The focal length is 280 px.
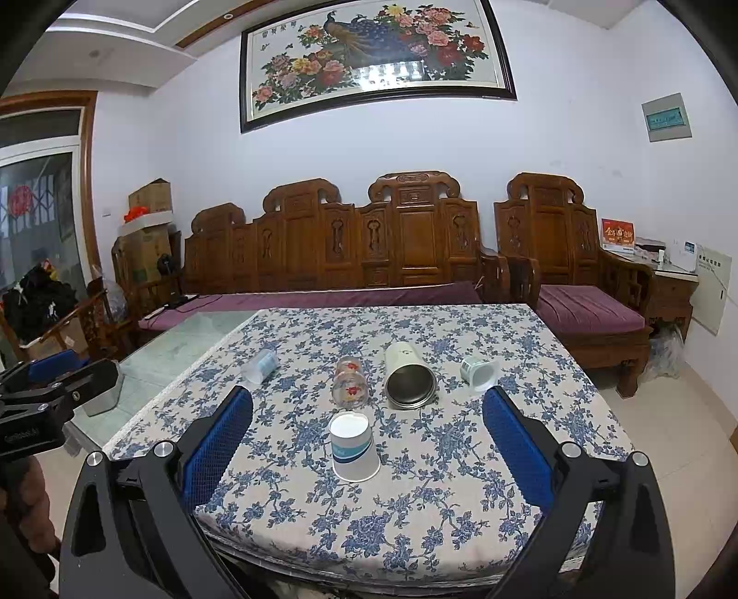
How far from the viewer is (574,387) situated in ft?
1.472

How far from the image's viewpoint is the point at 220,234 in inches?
71.46

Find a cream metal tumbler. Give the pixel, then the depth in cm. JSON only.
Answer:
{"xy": [407, 376], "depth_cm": 51.0}

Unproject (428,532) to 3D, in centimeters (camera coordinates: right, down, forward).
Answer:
(7.3, 26.3, 25.6)

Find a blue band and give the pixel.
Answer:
(353, 453)

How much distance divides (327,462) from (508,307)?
2.514ft

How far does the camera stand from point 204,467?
0.067m

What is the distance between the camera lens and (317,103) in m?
1.425

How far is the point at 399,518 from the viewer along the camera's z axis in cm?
28.1

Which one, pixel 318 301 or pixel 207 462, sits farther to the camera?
pixel 318 301

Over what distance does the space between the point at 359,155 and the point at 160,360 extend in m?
1.475

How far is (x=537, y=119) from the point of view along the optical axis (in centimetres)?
119.4

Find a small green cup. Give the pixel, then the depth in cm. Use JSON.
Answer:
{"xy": [480, 371], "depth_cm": 48.8}

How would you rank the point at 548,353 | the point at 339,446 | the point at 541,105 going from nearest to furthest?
the point at 339,446
the point at 548,353
the point at 541,105

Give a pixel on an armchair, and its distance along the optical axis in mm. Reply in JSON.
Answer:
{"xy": [577, 286], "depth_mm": 1285}

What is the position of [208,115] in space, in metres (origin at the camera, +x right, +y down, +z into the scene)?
(-1.241, -1.520, 1.564)

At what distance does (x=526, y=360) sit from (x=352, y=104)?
1.659 metres

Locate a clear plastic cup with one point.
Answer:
(259,365)

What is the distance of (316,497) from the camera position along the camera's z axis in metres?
0.320

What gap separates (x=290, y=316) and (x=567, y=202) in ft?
5.360

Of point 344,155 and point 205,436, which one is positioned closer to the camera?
point 205,436

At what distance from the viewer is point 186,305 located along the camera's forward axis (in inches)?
65.58
